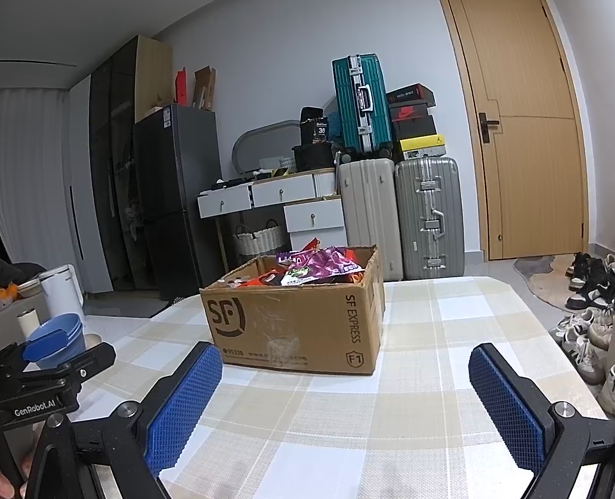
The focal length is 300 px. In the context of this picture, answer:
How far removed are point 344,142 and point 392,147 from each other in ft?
0.937

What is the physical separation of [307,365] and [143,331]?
0.393m

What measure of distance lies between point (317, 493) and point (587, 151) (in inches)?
111.58

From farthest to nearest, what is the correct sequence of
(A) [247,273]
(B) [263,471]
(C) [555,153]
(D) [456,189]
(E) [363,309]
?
(C) [555,153], (D) [456,189], (A) [247,273], (E) [363,309], (B) [263,471]

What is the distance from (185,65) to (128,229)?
1638 mm

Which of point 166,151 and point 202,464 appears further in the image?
point 166,151

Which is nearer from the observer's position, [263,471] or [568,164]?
[263,471]

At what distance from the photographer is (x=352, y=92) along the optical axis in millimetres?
1619

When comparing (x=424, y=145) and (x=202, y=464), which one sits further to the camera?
(x=424, y=145)

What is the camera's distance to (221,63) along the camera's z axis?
2.268 m

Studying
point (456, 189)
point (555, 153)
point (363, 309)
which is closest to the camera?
point (363, 309)

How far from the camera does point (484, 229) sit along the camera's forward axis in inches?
77.96

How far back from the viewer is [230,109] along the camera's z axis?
7.643 ft

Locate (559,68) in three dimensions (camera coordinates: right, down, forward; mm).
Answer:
(2013, -1575, 1494)

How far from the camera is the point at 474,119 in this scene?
1836 mm

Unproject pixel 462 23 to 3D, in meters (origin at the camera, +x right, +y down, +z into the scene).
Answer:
(1.157, -1.851, 1.674)

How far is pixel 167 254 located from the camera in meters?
2.217

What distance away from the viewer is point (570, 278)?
52.41 inches

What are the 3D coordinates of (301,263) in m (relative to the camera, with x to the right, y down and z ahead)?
(-0.007, 0.017, 0.354)

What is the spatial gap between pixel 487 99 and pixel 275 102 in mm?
1656

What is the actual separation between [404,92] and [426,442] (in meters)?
1.957

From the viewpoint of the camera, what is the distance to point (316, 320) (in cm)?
29.8

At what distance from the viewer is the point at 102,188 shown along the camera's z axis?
2409 millimetres
